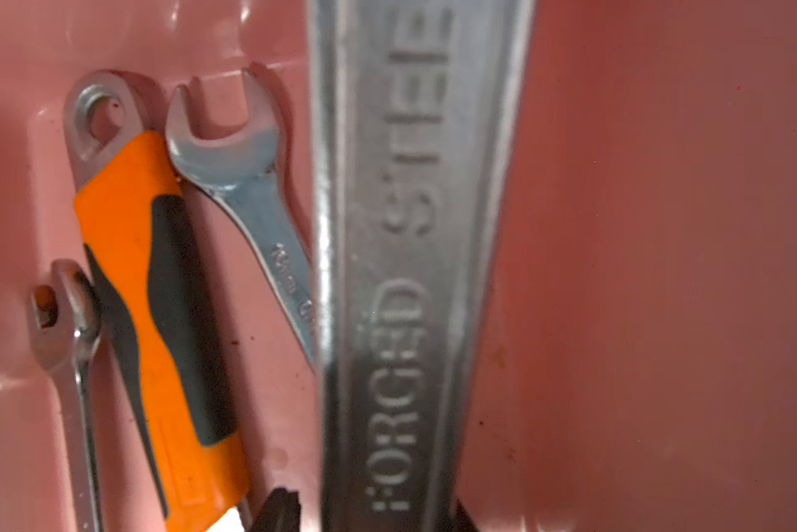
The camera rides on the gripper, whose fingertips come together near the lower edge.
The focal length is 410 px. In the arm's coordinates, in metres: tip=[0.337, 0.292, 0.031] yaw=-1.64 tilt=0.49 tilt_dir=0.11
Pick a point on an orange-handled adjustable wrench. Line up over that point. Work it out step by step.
Orange-handled adjustable wrench: at (168, 323)
Where the gripper would land: (352, 511)
Error right in the picture ≈ -0.052 m
Error up in the picture ≈ 0.039 m
Picture right, in the arm's axes = (cos(yaw), sin(yaw)) = (cos(-1.64), sin(-1.64)) = (-0.069, -0.998)
Picture up, in the arm's axes = (-sin(yaw), cos(yaw)) = (0.998, -0.069)
Move = error right × picture right + error up × picture up = -0.052 × (-0.069, -0.998) + 0.039 × (0.998, -0.069) = (0.043, 0.049) m
New position = tip + move = (0.337, 0.292) + (0.043, 0.049) = (0.380, 0.341) m
Length of the move = √(0.043² + 0.049²) = 0.065 m
Already lined up (within 0.02 m)? 0.065 ≥ 0.02, so no
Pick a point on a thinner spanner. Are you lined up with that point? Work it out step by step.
Thinner spanner: at (72, 387)
Where the gripper would land: (352, 511)
Error right in the picture ≈ -0.084 m
Error up in the picture ≈ 0.020 m
Picture right, in the arm's axes = (cos(yaw), sin(yaw)) = (cos(-1.64), sin(-1.64)) = (-0.069, -0.998)
Picture up, in the arm's axes = (-sin(yaw), cos(yaw)) = (0.998, -0.069)
Move = error right × picture right + error up × picture up = -0.084 × (-0.069, -0.998) + 0.020 × (0.998, -0.069) = (0.026, 0.082) m
New position = tip + move = (0.337, 0.292) + (0.026, 0.082) = (0.363, 0.374) m
Length of the move = √(0.026² + 0.082²) = 0.086 m
Lined up (within 0.02 m)? 0.086 ≥ 0.02, so no
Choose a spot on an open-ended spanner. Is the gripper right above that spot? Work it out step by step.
Open-ended spanner: at (246, 177)
Where the gripper would land: (352, 511)
Error right in the picture ≈ -0.033 m
Error up in the picture ≈ 0.077 m
Picture right, in the arm's axes = (cos(yaw), sin(yaw)) = (cos(-1.64), sin(-1.64)) = (-0.069, -0.998)
Picture up, in the arm's axes = (-sin(yaw), cos(yaw)) = (0.998, -0.069)
Move = error right × picture right + error up × picture up = -0.033 × (-0.069, -0.998) + 0.077 × (0.998, -0.069) = (0.079, 0.028) m
New position = tip + move = (0.337, 0.292) + (0.079, 0.028) = (0.416, 0.320) m
Length of the move = √(0.079² + 0.028²) = 0.084 m
Lined up (within 0.02 m)? 0.084 ≥ 0.02, so no
